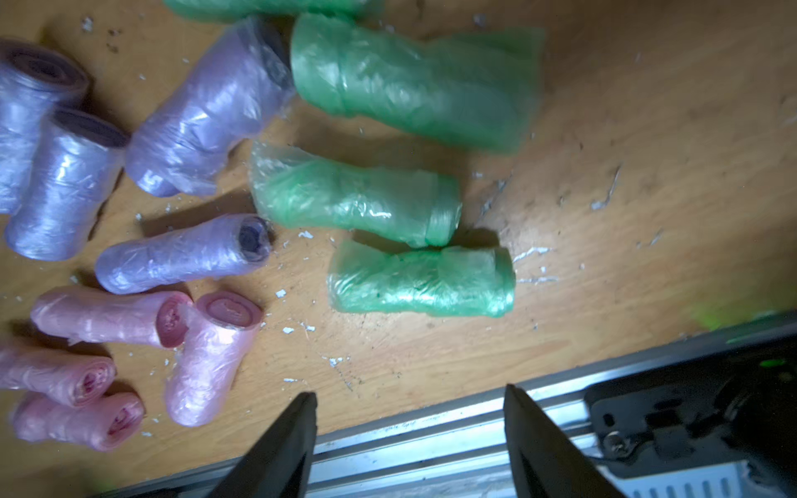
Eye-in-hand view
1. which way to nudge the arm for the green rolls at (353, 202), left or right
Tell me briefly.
Left, that's it.
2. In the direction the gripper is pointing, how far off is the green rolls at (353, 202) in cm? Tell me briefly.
It's 7.8 cm.
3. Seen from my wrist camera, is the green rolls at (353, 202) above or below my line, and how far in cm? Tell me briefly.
Approximately 4.2 cm up.
